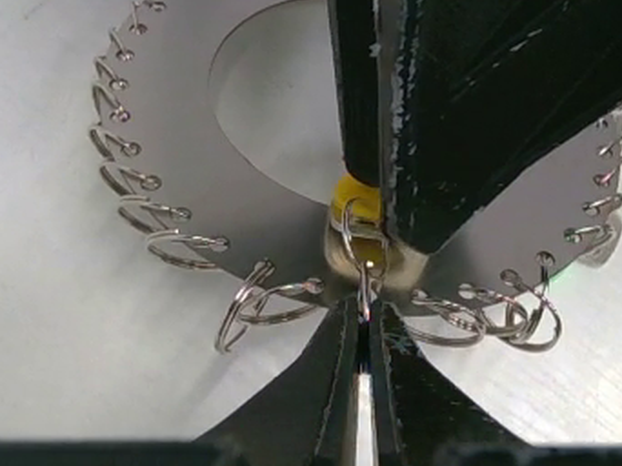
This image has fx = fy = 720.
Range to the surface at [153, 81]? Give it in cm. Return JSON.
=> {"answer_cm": 21.5}
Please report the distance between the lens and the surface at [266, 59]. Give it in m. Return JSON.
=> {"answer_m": 0.225}
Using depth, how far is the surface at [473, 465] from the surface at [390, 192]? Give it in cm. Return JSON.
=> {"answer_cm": 9.9}
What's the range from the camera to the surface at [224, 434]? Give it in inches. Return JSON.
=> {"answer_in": 3.3}
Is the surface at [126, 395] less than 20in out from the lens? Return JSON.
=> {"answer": true}
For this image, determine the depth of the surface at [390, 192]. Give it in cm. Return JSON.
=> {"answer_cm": 13.3}
